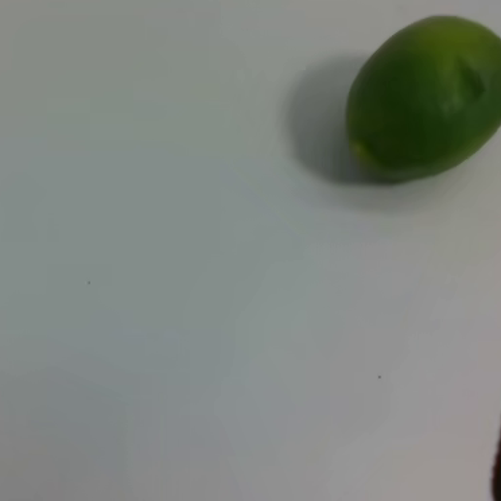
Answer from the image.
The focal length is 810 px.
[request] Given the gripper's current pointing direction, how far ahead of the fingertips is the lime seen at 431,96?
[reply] 9.8 inches.
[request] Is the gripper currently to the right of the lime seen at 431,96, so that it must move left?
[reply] No.
